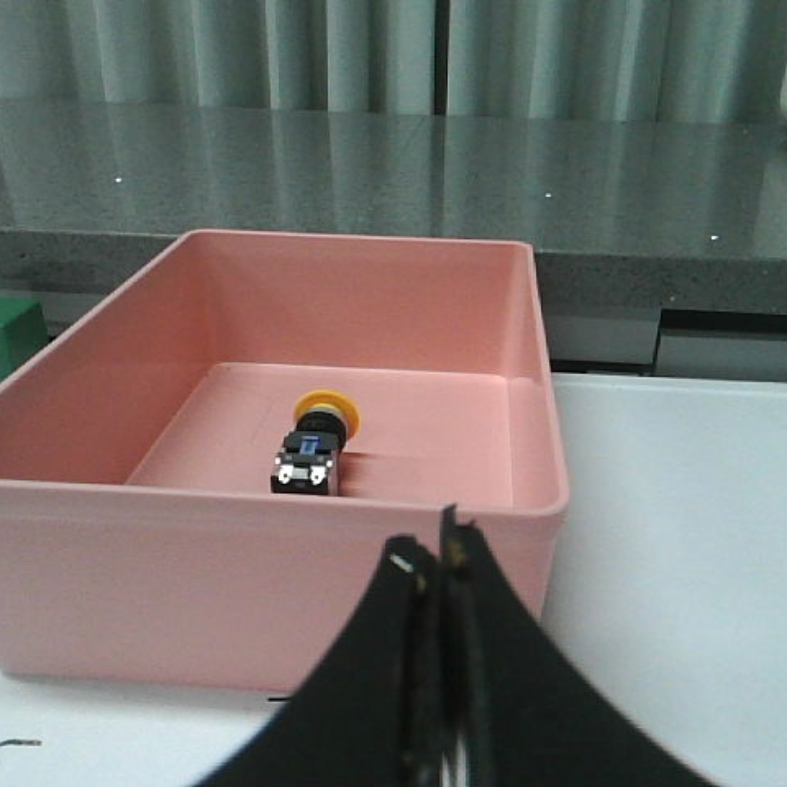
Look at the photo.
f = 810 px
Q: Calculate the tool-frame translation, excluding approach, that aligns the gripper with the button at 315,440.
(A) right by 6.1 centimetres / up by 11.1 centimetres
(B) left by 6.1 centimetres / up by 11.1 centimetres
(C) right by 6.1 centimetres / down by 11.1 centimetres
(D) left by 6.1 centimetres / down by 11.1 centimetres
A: D
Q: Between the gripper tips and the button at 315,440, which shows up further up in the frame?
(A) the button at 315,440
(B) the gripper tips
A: A
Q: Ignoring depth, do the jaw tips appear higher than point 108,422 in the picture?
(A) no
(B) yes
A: A
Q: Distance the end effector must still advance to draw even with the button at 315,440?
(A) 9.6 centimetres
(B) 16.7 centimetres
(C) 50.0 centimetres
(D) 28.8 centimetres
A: D
